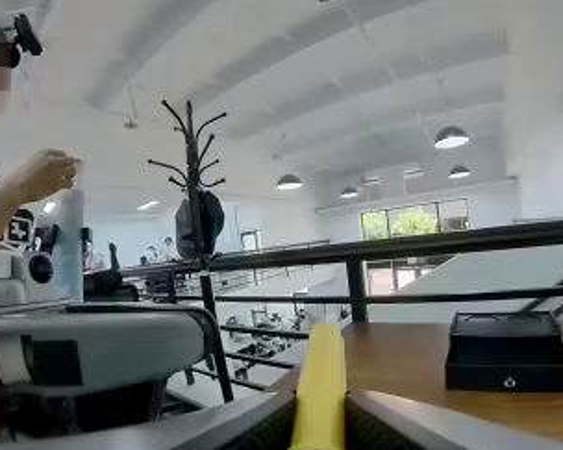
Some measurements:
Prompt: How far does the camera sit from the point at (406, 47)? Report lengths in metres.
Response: roughly 3.39 metres

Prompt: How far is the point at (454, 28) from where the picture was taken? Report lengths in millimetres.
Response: roughly 2900 millimetres

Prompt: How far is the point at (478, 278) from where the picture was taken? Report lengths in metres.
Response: roughly 1.92 metres

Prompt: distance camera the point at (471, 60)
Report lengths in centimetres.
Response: roughly 327 centimetres

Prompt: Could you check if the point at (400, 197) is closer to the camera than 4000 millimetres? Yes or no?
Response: no

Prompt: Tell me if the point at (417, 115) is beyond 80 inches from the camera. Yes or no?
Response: yes

